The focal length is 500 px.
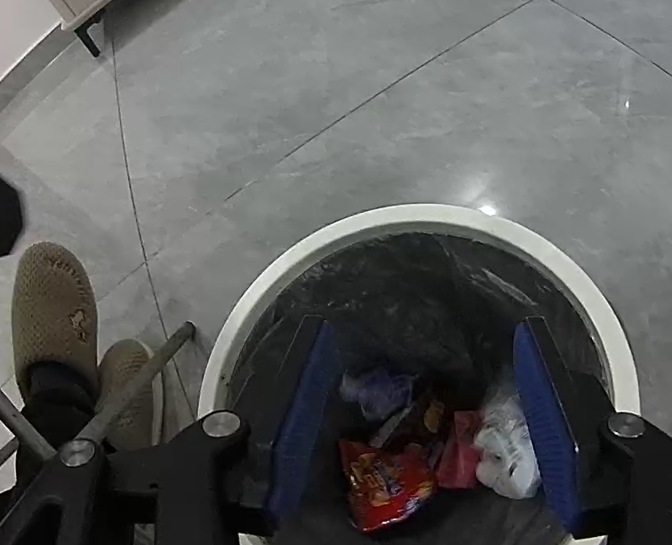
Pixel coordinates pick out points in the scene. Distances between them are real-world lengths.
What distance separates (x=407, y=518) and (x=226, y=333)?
0.652 feet

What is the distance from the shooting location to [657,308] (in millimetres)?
436

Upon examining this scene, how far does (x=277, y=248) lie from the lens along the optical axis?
66.5 cm

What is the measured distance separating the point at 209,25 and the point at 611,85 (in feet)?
2.930

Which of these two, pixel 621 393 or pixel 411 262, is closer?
pixel 621 393

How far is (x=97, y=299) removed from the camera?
30.56 inches

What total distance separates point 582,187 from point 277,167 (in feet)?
1.421

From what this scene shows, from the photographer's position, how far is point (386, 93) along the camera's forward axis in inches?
27.98

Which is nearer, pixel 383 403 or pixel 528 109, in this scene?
pixel 383 403

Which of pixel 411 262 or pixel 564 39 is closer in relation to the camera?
pixel 411 262

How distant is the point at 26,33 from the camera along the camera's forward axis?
1.332m

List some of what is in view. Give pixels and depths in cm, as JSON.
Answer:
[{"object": "glossy grey tiled floor", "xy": [573, 55], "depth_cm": 60.8}, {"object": "purple wad", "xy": [375, 386], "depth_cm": 40.4}, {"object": "trash bin", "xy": [429, 218], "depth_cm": 28.7}, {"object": "white wrapper", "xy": [504, 446], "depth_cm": 34.5}, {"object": "red snack packet", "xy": [384, 484], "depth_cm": 36.4}]

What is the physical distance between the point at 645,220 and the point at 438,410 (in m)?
0.319

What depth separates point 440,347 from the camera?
1.300 ft

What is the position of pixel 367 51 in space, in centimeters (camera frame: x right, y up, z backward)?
(4.4, 36.8, -77.4)

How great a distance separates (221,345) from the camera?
11.98 inches

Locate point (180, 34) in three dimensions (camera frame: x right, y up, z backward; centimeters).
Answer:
(-40.1, 56.0, -107.8)

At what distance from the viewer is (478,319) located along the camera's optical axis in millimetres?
354
